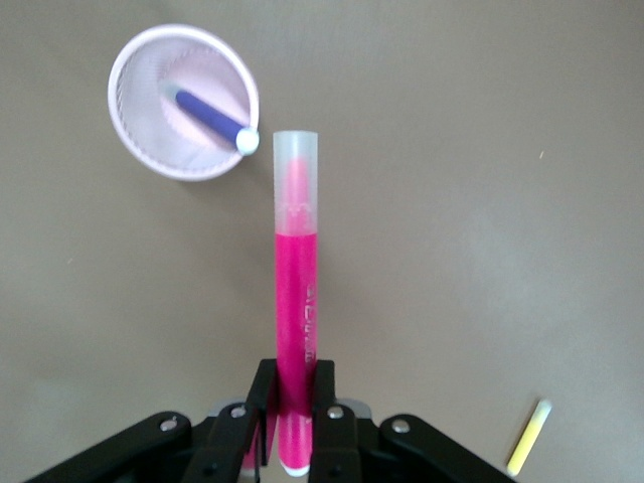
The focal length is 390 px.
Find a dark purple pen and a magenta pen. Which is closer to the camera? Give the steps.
Dark purple pen: pixel (209, 113), depth ≈ 26.8 cm
Magenta pen: pixel (294, 303), depth ≈ 13.5 cm
Depths: 13.5 < 26.8
Closer: magenta pen
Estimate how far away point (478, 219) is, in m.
0.40
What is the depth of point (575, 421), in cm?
54.8
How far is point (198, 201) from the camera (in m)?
0.36
